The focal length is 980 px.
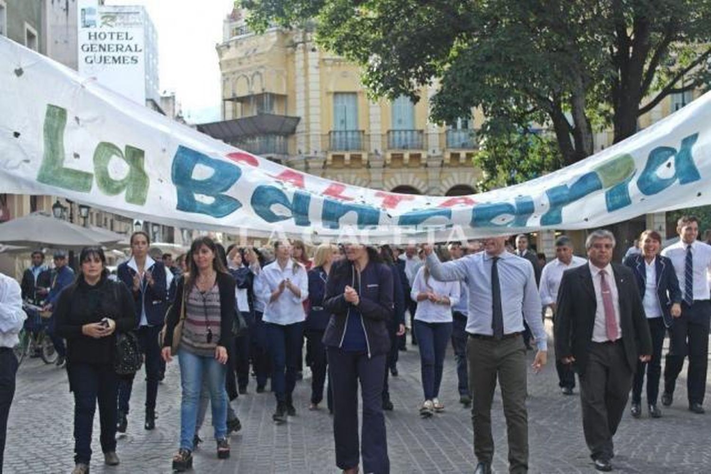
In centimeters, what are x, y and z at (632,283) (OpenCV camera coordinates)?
(230, 39, 817)

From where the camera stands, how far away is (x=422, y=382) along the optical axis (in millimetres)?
12336

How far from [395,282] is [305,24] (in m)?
21.0

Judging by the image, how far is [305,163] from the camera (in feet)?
150

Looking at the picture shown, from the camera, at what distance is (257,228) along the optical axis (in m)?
5.51

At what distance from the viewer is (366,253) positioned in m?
7.73

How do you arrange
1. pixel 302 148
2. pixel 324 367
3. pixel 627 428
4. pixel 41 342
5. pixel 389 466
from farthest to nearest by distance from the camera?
pixel 302 148
pixel 41 342
pixel 324 367
pixel 627 428
pixel 389 466

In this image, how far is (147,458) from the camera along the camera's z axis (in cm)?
855

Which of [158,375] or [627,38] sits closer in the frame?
[158,375]

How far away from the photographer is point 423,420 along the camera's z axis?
10.4 meters

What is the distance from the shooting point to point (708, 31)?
60.3ft

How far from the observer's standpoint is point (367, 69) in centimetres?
2120

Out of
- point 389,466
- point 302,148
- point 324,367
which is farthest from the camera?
point 302,148

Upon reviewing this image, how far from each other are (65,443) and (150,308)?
59.1 inches

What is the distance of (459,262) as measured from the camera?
26.0 ft

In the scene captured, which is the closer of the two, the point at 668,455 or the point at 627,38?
the point at 668,455

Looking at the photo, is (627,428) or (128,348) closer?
(128,348)

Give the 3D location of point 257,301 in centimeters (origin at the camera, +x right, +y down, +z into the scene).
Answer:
(-116, 76, 1166)

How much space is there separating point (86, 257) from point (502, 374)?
3415mm

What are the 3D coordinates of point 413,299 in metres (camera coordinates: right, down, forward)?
(0.67, 0.72, 11.34)

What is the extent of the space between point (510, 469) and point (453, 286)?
4183 mm

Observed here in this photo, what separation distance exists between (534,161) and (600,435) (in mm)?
16112

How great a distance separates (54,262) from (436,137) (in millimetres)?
29758
